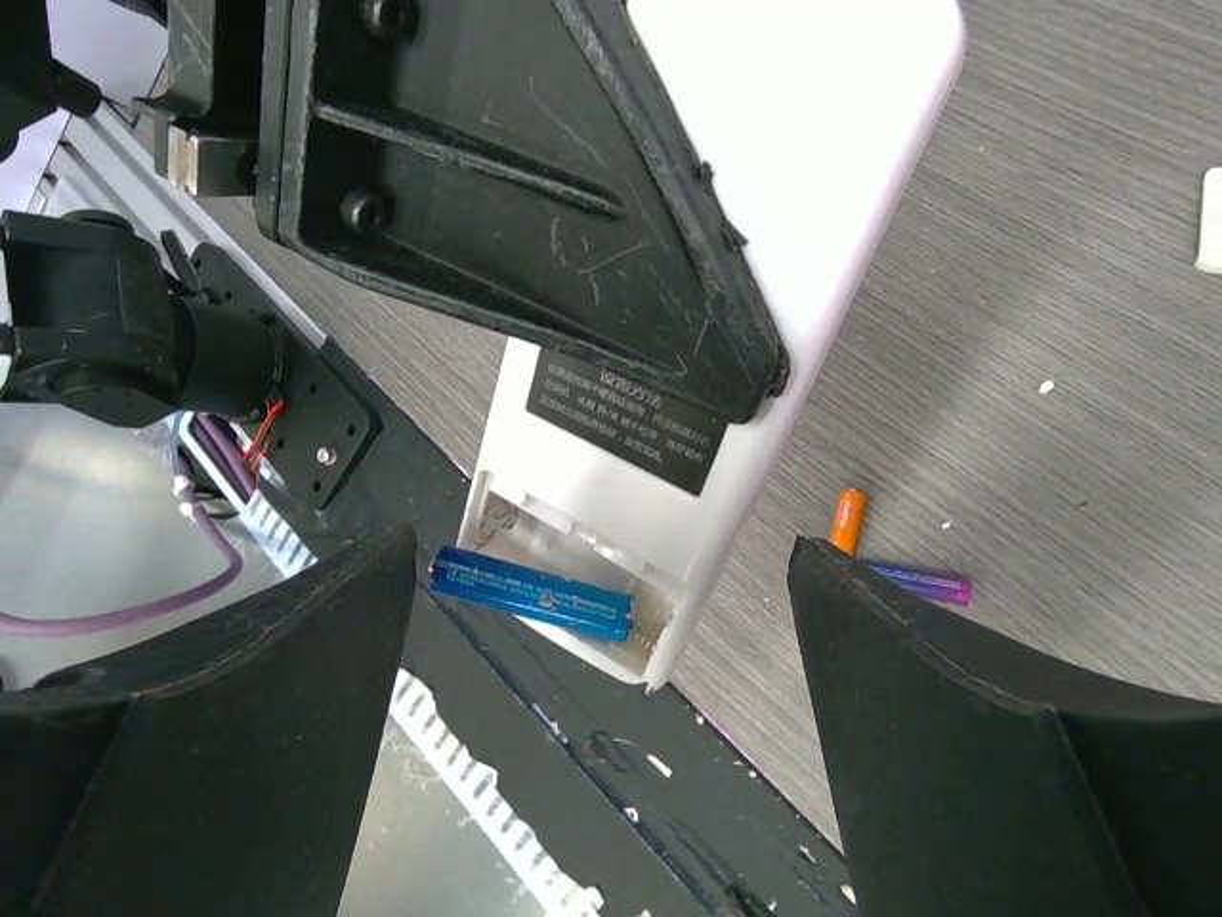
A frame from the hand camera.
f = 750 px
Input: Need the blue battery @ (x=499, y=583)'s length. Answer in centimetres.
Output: 4.2 centimetres
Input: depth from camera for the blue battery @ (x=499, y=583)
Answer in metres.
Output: 0.152 metres
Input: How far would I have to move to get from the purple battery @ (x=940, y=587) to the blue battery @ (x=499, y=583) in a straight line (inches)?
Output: 7.6 inches
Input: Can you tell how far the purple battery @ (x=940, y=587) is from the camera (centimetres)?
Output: 27.7 centimetres
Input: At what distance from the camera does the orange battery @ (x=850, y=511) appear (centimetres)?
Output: 29.3 centimetres
